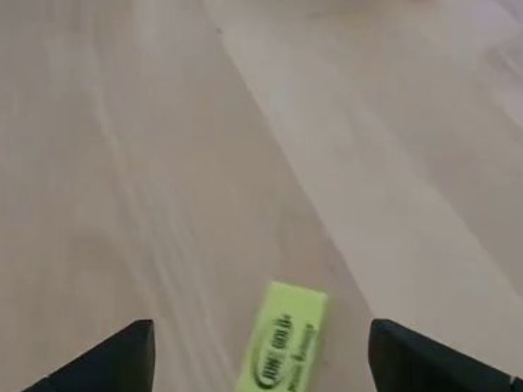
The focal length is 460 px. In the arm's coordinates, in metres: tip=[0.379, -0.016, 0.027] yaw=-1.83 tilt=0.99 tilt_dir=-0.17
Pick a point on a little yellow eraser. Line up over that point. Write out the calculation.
Little yellow eraser: pixel (279, 360)
Where the gripper would land: (268, 384)
Error right in the picture ≈ 0.003 m
Error up in the picture ≈ 0.007 m
Picture right, in the arm's axes = (cos(yaw), sin(yaw)) = (cos(-1.83), sin(-1.83)) = (-0.256, -0.967)
Picture up, in the arm's axes = (-sin(yaw), cos(yaw)) = (0.967, -0.256)
Move = error right * picture right + error up * picture up = 0.003 * (-0.256, -0.967) + 0.007 * (0.967, -0.256) = (0.006, -0.005) m
Goal = tip + move = (0.379, -0.016) + (0.006, -0.005) = (0.385, -0.021) m
Distance to move = sqrt(0.006^2 + (-0.005)^2) = 0.008 m
Already lined up (within 0.02 m)? 0.008 < 0.02, so yes
